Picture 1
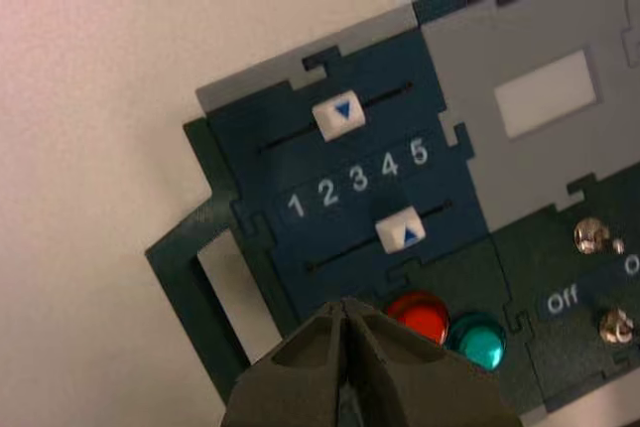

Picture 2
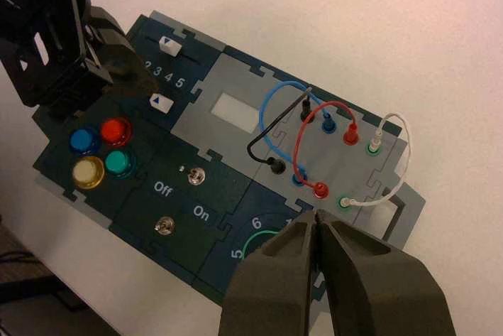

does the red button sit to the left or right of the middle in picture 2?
left
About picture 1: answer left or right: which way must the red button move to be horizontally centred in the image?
left
